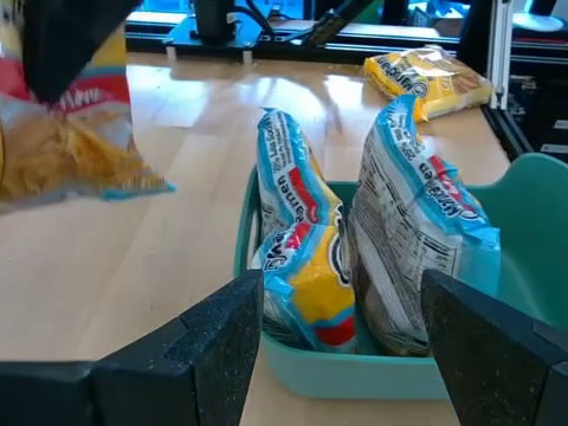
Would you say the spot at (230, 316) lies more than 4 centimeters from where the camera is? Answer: yes
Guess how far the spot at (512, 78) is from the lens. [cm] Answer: approx. 53.0 centimeters
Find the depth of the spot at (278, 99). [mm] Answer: approx. 465 millimeters
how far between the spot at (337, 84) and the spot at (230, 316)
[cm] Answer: approx. 46.7 centimeters
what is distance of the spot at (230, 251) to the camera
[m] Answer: approx. 0.289 meters
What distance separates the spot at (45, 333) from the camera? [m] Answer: approx. 0.242 meters
